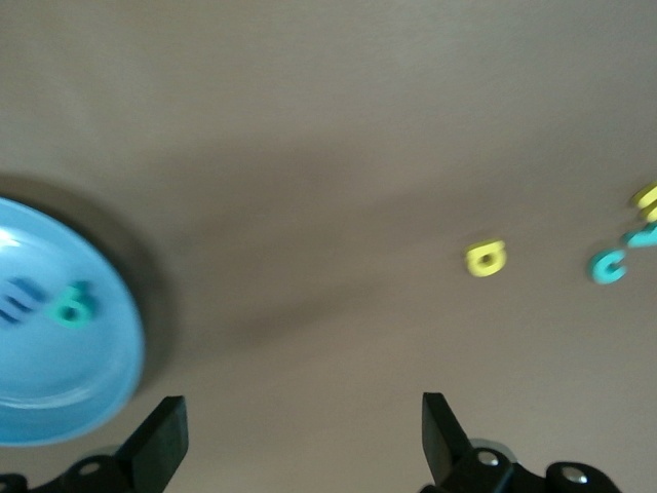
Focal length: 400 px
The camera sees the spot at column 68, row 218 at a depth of 26.7 cm.
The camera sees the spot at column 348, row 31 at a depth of 23.7 cm.
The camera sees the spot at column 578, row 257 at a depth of 30.2 cm.
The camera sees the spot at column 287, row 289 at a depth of 29.7 cm.
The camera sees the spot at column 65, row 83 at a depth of 23.8 cm.
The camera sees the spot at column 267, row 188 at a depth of 26.9 cm.
